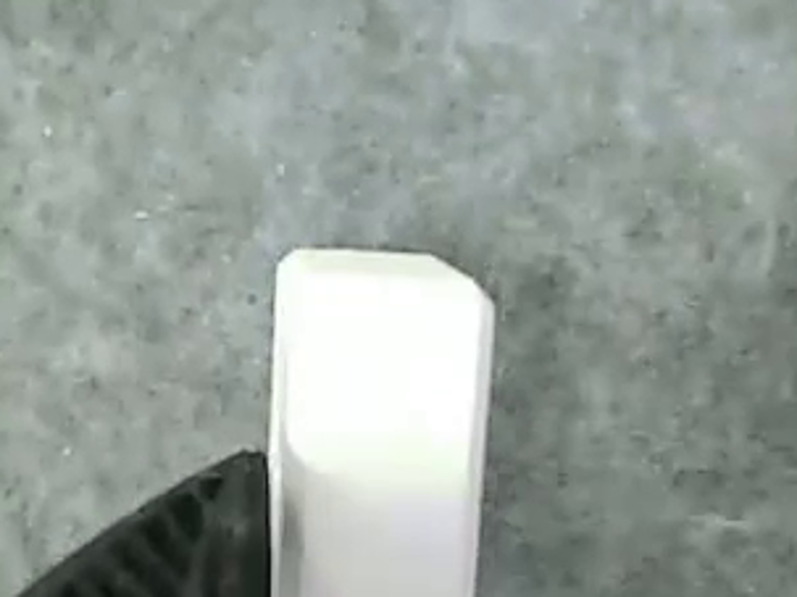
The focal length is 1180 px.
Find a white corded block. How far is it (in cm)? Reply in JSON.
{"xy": [380, 466], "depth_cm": 12.1}
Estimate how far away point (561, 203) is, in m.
0.15
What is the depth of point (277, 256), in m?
0.15
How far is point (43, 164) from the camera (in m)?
0.15
